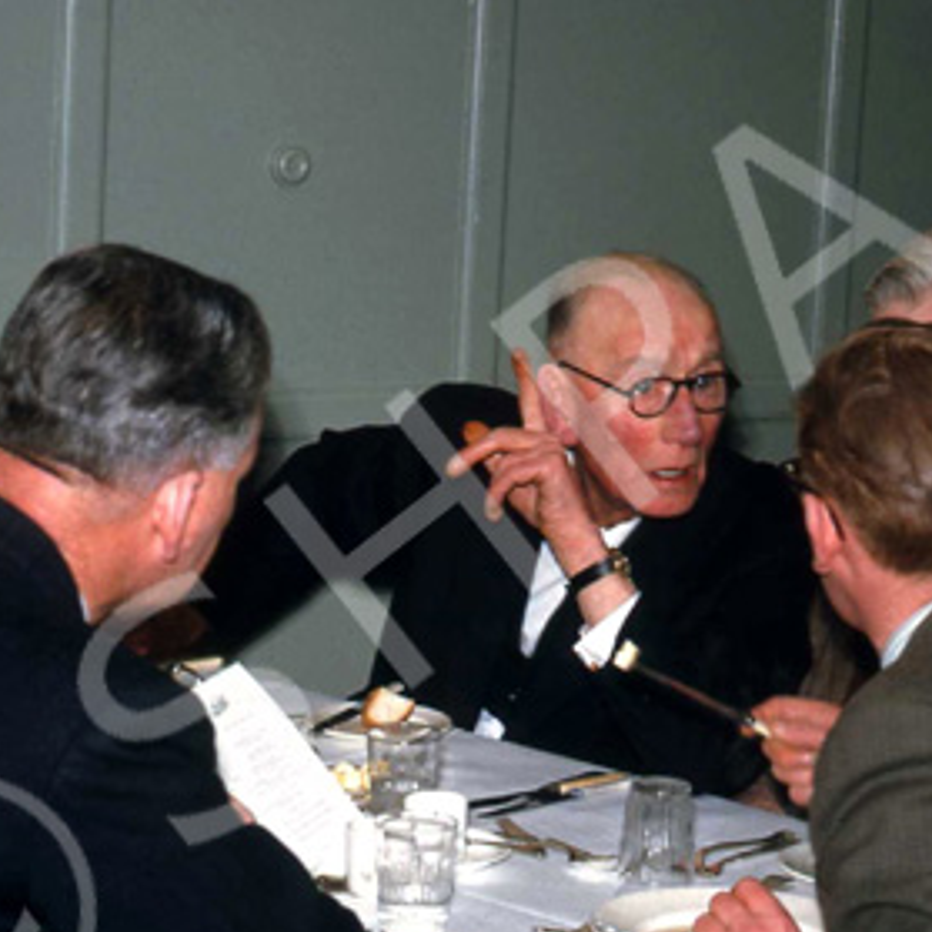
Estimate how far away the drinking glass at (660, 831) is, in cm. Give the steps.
Edges: (655, 777), (655, 885)
Actual size ≈ 11.5 cm
Size in pixels = 885 - 777 = 108 px
Focal length ≈ 2270 px
Depth = focal length · actual size / size in pixels = 2270 · 11.5 / 108 = 241.7 cm
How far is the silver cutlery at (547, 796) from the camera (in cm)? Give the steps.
Edges: (472, 811), (626, 774)
Actual size ≈ 19.2 cm
Size in pixels = √((626 - 472)² + (811 - 774)²) = 158 px
Depth = focal length · actual size / size in pixels = 2270 · 19.2 / 158 = 275.8 cm
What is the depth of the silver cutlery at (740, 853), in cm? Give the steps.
Edges: (695, 867), (800, 837)
Actual size ≈ 12.3 cm
Size in pixels = √((800 - 695)² + (867 - 837)²) = 109 px
Depth = focal length · actual size / size in pixels = 2270 · 12.3 / 109 = 256.2 cm
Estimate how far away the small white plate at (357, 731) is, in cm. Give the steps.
Edges: (313, 725), (450, 730)
Actual size ≈ 18.6 cm
Size in pixels = √((450 - 313)² + (730 - 725)²) = 137 px
Depth = focal length · actual size / size in pixels = 2270 · 18.6 / 137 = 308.2 cm
